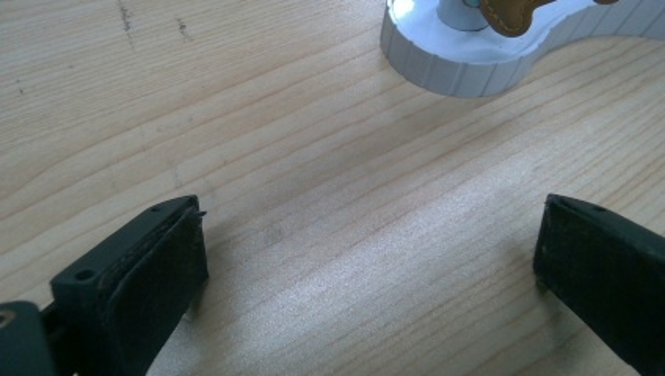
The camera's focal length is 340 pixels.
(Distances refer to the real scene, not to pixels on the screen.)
Please determine how far apart the spot at pixel column 52, row 22 and the spot at pixel column 381, row 94 are.
around 5.6 inches
Please determine how far apart the spot at pixel column 369, row 332 and the spot at pixel column 279, row 265 are.
around 1.2 inches
Please determine how far apart the spot at pixel column 93, row 179 and the spot at pixel column 337, row 323 are.
around 3.5 inches
Please identify which of the spot at pixel column 52, row 22 and the spot at pixel column 369, row 332 is nearest the camera.
the spot at pixel column 369, row 332
